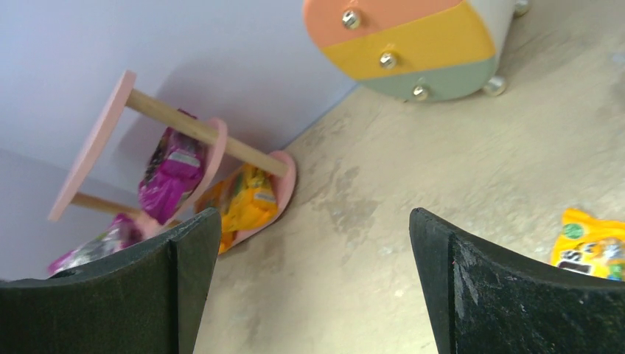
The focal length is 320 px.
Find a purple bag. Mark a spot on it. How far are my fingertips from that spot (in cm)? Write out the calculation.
Where the fingertips would meet: at (314, 214), depth ≈ 15.0 cm
Purple bag: at (175, 173), depth ≈ 51.6 cm
Forward = object depth − fingertip depth = 51.6 − 15.0 = 36.6 cm
Right of the fingertips ≈ -23.0 cm
Down from the fingertips ≈ -2.9 cm
Total distance = √(forward² + right² + down²) = √(36.6² + (-23.0)² + (-2.9)²) = 43.3 cm
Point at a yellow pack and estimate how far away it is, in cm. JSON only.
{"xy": [589, 254], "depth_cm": 28.2}
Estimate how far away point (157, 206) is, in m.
0.541
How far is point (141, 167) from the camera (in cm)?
84.0
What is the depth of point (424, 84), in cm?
43.1
